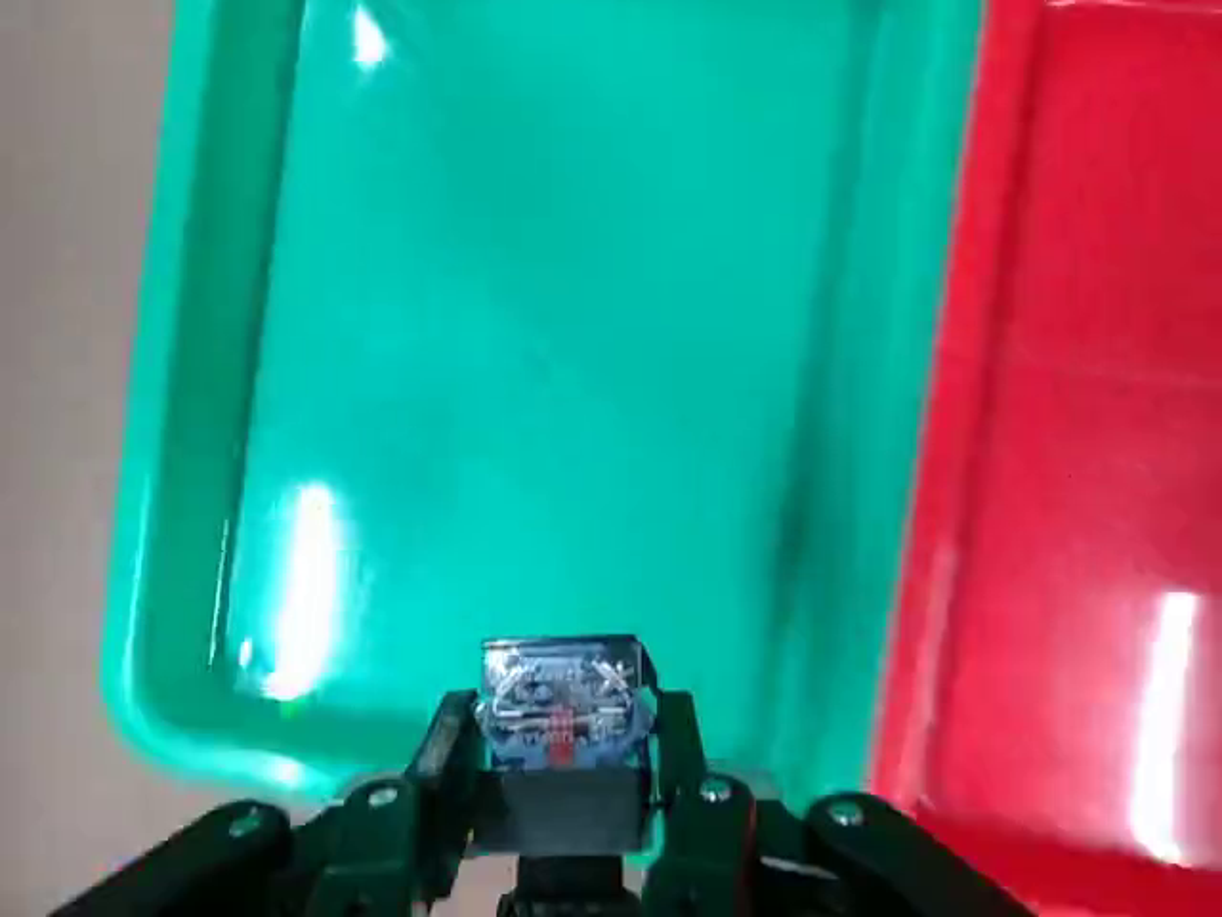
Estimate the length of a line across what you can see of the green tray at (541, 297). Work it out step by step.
Real span ≈ 26.1 cm
Edge pixels: (135, 343), (917, 429)
Apparent span = sqrt((917 - 135)^2 + (429 - 343)^2) = 787 px
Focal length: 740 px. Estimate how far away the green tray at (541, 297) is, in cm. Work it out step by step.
Distance from the camera = focal length * real span / apparent span = 740 * 26.1 / 787 = 24.5 cm
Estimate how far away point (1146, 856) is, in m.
0.251
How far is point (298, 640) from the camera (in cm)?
28.0
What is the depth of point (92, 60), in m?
0.284
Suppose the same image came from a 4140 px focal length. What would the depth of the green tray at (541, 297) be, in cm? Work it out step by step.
Distance from the camera = focal length * real span / apparent span = 4140 * 26.1 / 787 = 137.3 cm
